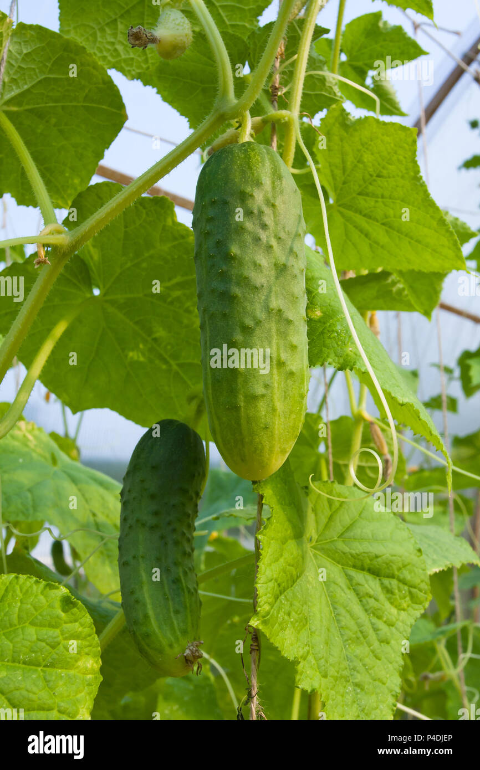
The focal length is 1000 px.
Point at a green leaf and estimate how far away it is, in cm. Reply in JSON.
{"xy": [339, 598], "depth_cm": 43.3}
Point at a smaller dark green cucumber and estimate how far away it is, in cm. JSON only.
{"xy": [162, 547], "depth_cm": 41.3}
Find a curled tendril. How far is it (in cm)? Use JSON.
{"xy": [353, 333], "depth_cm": 39.1}
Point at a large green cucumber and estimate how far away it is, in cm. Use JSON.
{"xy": [250, 306], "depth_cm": 36.1}
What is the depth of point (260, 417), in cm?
35.7
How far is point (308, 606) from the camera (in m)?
0.41
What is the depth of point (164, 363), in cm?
53.7
